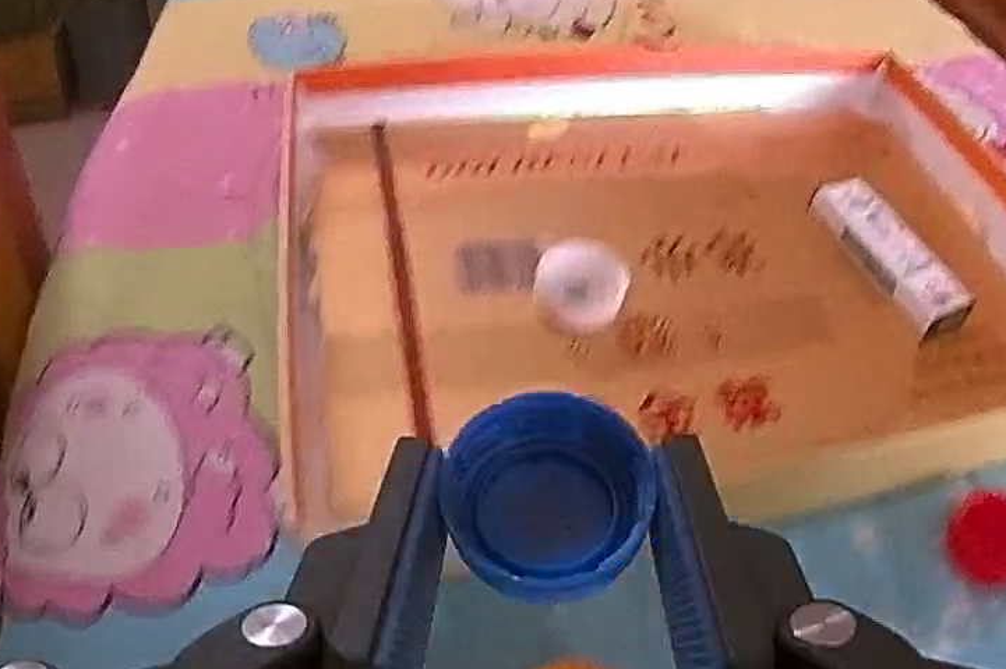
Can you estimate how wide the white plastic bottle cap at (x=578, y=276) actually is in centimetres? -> 3.2 centimetres.
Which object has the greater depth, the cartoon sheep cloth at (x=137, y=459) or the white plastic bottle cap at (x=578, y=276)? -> The white plastic bottle cap.
